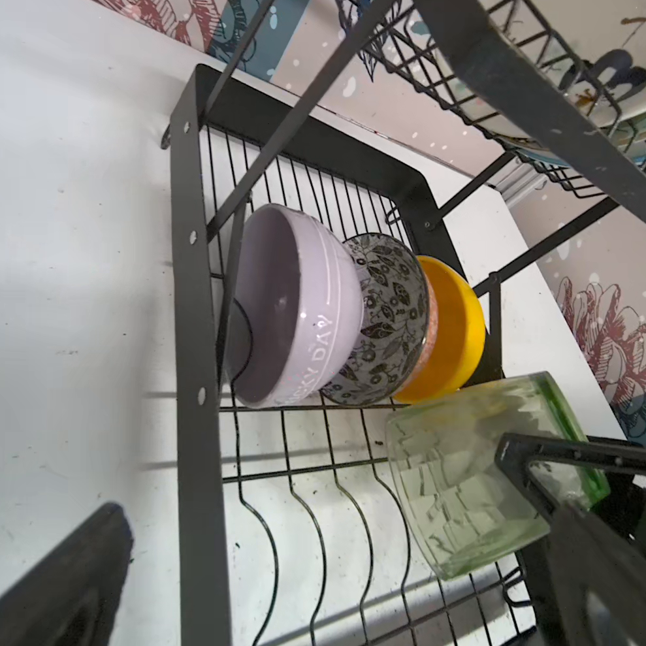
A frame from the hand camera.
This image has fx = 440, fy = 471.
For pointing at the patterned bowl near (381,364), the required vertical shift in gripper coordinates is down.
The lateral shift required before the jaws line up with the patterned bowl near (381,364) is 0.032 meters to the right.
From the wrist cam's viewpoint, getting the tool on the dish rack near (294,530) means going down.
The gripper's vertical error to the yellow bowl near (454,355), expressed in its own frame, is 0.106 meters down.
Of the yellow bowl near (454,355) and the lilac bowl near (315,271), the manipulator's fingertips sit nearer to the lilac bowl.
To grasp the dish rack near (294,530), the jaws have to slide left.
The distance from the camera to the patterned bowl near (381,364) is 0.288 meters.
